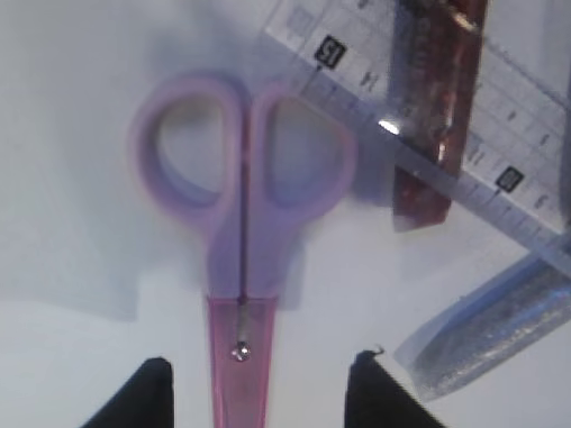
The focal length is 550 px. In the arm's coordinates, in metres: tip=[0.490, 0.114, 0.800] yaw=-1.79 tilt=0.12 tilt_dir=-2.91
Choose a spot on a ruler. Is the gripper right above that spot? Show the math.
Ruler: at (429, 125)
Spot straight below the gripper: (255, 320)
Gap right in the picture ≈ 0.036 m
Gap up in the picture ≈ 0.053 m
Picture right, in the arm's axes = (cos(yaw), sin(yaw)) = (cos(-1.79), sin(-1.79)) = (-0.217, -0.976)
Picture up, in the arm's axes = (-sin(yaw), cos(yaw)) = (0.976, -0.217)
Move = gap right · picture right + gap up · picture up = 0.036 · (-0.217, -0.976) + 0.053 · (0.976, -0.217) = (0.044, -0.047) m
Target = tip + move = (0.490, 0.114) + (0.044, -0.047) = (0.534, 0.067) m
Distance to move = √(0.044² + (-0.047)²) = 0.064 m
Lined up (within 0.02 m)? 0.064 ≥ 0.02, so no
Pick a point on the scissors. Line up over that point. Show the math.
Scissors: at (241, 281)
Spot straight below the gripper: (255, 320)
Gap right in the picture ≈ -0.004 m
Gap up in the picture ≈ 0.011 m
Picture right, in the arm's axes = (cos(yaw), sin(yaw)) = (cos(-1.79), sin(-1.79)) = (-0.217, -0.976)
Picture up, in the arm's axes = (-sin(yaw), cos(yaw)) = (0.976, -0.217)
Move = gap right · picture right + gap up · picture up = -0.004 · (-0.217, -0.976) + 0.011 · (0.976, -0.217) = (0.012, 0.002) m
Target = tip + move = (0.490, 0.114) + (0.012, 0.002) = (0.502, 0.116) m
Distance to move = √(0.012² + 0.002²) = 0.012 m
Lined up before moving (within 0.02 m)? 0.012 < 0.02, so yes
